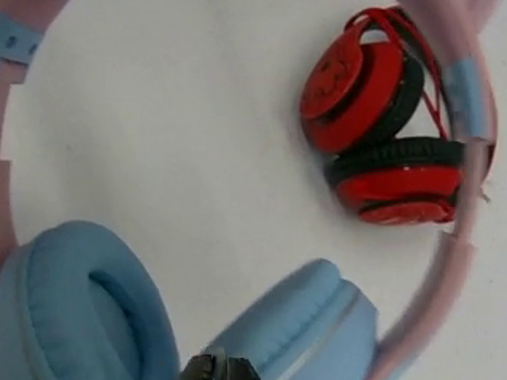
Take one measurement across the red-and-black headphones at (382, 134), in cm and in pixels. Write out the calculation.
Real size ≈ 15.3 cm
Opposite edges: (348, 21), (410, 224)
Size in pixels = √((410 − 348)² + (224 − 21)²) = 212 px
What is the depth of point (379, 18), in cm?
44.5
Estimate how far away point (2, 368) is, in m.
0.209
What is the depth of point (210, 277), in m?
0.431
